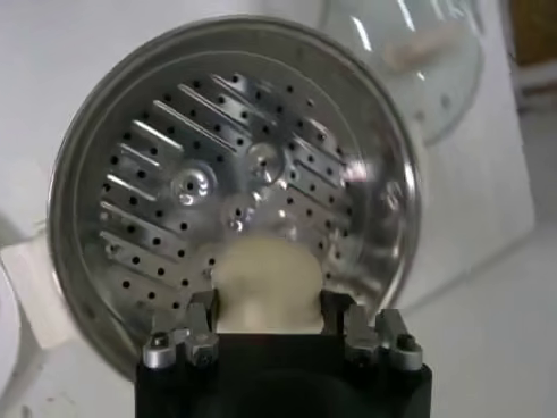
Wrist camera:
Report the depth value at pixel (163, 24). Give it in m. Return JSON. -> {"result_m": 0.432}
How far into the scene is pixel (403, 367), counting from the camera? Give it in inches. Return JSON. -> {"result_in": 5.9}
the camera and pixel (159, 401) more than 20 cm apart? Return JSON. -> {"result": false}
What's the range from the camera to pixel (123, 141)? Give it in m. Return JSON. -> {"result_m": 0.298}
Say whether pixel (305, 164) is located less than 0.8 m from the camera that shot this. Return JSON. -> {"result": true}
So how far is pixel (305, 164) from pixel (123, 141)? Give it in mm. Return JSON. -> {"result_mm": 166}
